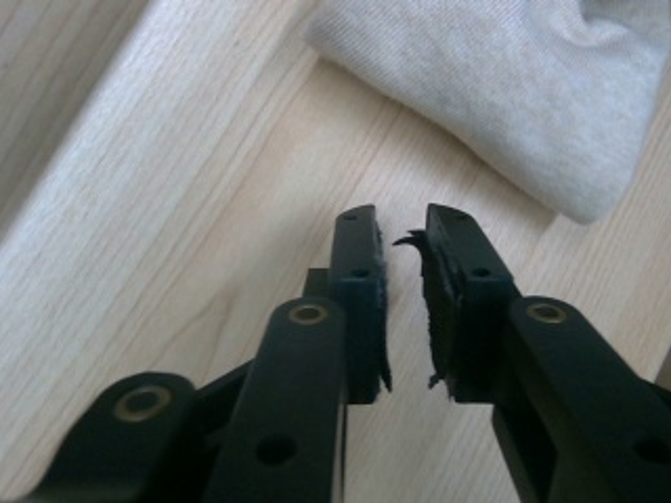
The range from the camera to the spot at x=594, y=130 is 10.7 cm.
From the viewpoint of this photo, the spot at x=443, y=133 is 12.3 cm away.
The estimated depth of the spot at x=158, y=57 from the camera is 11.2 cm.
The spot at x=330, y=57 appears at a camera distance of 11.4 cm.
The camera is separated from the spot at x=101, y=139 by 11.0 cm.
